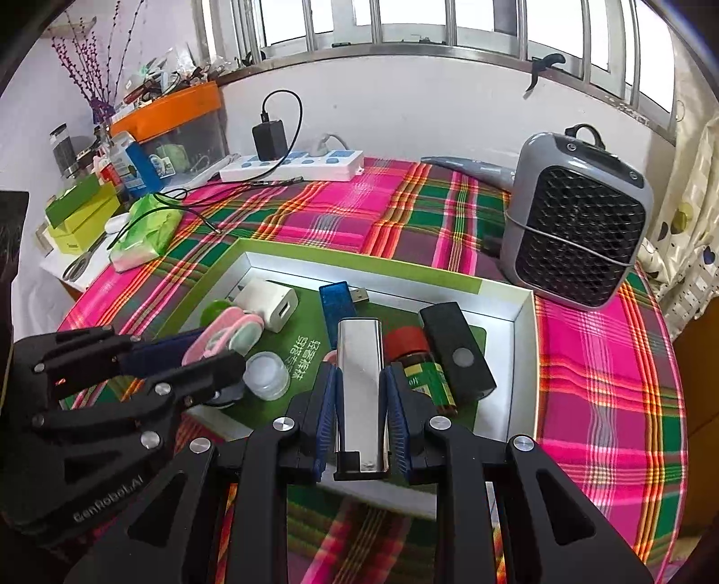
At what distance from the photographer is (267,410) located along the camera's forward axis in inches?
6.15

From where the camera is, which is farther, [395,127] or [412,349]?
[395,127]

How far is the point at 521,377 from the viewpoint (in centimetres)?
14.2

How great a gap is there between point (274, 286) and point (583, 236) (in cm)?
23.0

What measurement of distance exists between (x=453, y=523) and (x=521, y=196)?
0.194 meters

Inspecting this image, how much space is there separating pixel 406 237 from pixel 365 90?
39.5cm

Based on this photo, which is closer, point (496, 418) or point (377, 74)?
point (496, 418)

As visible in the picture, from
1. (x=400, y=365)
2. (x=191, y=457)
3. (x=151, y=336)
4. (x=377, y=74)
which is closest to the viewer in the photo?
(x=191, y=457)

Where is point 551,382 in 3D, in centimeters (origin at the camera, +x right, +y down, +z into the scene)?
(13.2, 5.5, 14.8)

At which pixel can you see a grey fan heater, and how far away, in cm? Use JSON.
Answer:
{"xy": [580, 225], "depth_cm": 13.7}

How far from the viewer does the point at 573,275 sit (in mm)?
162

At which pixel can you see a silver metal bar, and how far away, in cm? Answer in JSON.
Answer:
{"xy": [360, 351], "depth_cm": 12.6}

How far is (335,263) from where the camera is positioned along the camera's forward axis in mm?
206

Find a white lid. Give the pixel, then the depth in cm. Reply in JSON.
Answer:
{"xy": [268, 375], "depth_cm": 15.3}

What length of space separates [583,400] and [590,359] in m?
0.040

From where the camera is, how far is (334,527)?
0.109 meters

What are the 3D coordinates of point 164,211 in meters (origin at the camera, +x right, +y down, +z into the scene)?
(-0.278, -0.130, 0.311)

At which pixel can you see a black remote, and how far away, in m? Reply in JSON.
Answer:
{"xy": [459, 351], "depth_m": 0.149}

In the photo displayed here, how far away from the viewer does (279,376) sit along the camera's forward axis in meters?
0.155

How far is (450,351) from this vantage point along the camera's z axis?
15.0 centimetres

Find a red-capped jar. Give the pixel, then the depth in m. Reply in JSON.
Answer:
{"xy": [418, 360], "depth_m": 0.139}

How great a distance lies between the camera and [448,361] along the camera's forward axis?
14.6cm
